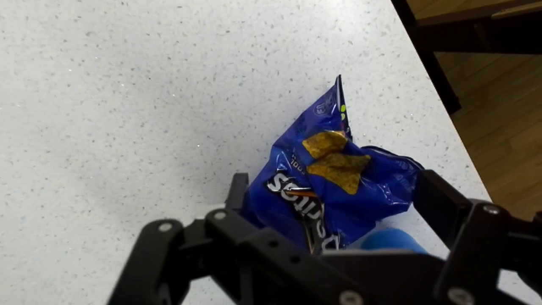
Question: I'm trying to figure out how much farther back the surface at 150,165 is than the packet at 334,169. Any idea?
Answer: By about 1.9 inches.

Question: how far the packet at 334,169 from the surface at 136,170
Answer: It's about 6.9 inches.

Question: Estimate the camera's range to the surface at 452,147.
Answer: The depth is 10.6 inches.

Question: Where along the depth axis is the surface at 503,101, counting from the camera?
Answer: I'd say 44.0 inches.

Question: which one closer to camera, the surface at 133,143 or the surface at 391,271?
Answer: Should be the surface at 391,271.

